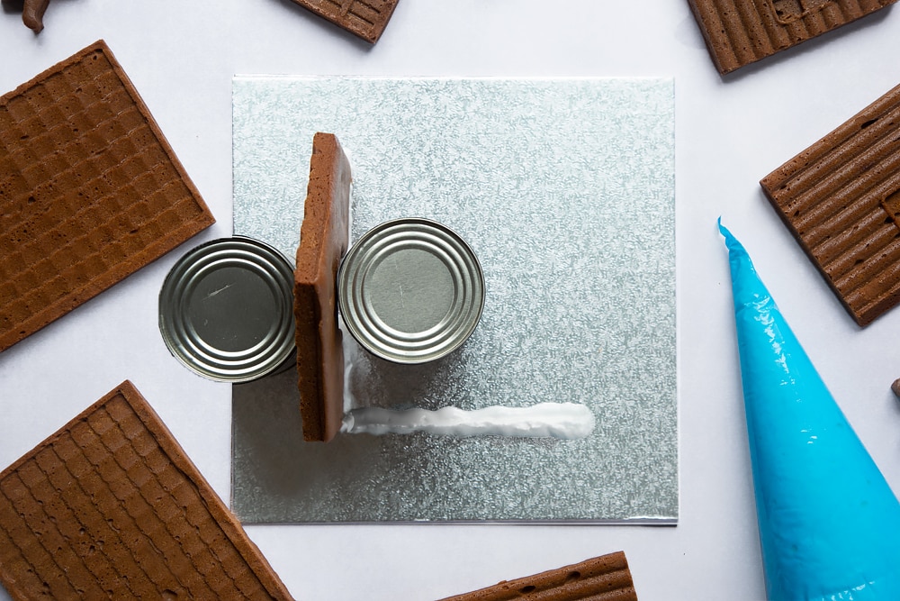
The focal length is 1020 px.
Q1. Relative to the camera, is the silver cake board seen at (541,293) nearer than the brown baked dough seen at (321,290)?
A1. No

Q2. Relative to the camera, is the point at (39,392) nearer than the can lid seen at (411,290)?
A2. No

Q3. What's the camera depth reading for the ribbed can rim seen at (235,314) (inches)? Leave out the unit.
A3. 20.9

